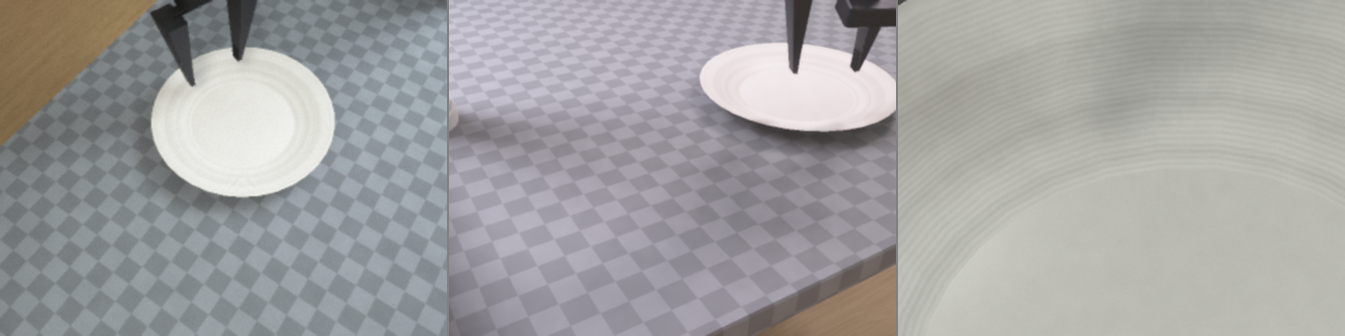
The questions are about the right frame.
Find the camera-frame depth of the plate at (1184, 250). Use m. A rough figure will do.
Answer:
I'd say 0.17 metres.
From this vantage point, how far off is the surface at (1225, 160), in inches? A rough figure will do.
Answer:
Roughly 6 inches from the viewpoint.
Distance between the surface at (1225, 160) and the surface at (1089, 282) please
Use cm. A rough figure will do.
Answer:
Around 5 centimetres.
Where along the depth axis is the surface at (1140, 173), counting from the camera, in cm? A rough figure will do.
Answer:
That's 16 centimetres.
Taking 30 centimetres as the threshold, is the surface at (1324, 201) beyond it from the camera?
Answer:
Nope
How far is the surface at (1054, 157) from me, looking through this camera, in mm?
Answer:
156 millimetres, roughly.
